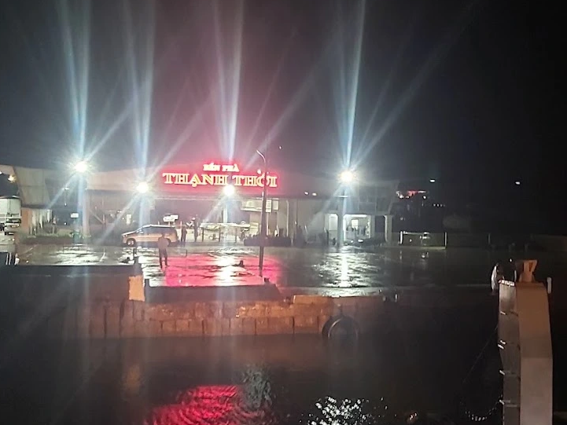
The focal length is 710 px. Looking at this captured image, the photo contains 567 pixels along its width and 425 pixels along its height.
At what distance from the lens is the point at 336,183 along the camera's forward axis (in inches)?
1611

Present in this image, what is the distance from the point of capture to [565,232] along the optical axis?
5850cm

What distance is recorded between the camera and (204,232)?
41.8m

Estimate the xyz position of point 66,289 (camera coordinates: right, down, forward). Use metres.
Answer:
(-5.40, 1.93, 18.33)

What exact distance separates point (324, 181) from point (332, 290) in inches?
767

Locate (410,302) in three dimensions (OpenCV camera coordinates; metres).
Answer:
(3.61, 2.56, 20.01)

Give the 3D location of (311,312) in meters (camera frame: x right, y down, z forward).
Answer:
(0.73, 2.63, 18.67)

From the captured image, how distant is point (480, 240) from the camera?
141 feet

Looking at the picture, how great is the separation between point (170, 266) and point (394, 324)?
11060 millimetres

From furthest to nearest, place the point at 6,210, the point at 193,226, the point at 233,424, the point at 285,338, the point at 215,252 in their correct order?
the point at 6,210
the point at 193,226
the point at 215,252
the point at 285,338
the point at 233,424

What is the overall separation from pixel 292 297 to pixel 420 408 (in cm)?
654

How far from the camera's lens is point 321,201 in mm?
41370

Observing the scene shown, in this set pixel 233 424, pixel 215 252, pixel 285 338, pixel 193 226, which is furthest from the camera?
pixel 193 226

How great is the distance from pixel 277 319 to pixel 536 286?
14461 mm

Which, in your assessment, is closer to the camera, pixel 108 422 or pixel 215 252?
pixel 108 422

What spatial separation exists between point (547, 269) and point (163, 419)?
21.1 meters

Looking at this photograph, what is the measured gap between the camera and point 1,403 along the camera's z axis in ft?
44.1

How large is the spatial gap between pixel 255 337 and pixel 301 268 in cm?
959

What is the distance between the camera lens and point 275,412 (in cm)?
1262

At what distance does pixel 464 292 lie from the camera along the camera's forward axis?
68.7 ft

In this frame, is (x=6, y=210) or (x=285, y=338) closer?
(x=285, y=338)

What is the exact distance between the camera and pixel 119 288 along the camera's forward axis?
18.6 m
